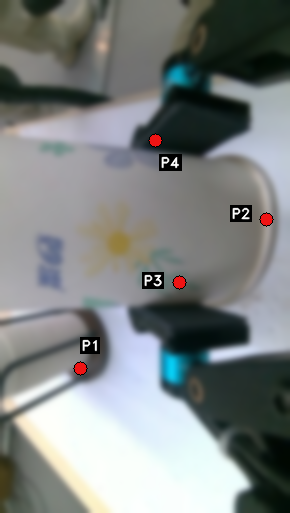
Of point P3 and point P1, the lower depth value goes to point P3.
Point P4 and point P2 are 4.5cm apart.
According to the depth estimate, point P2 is 8.4cm from the camera.
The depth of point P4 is 8.7cm.
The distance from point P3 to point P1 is 31.6cm.
